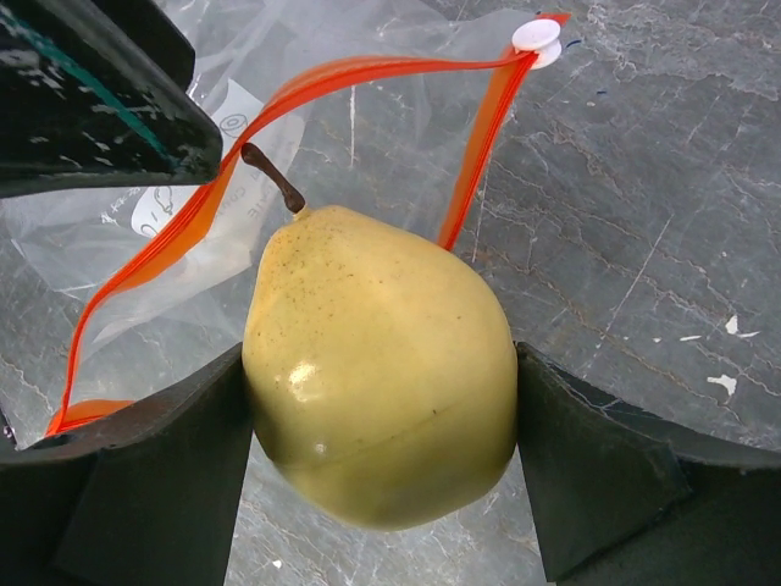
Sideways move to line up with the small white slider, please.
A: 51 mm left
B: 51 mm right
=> B
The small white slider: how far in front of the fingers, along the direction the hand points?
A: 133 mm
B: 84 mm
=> B
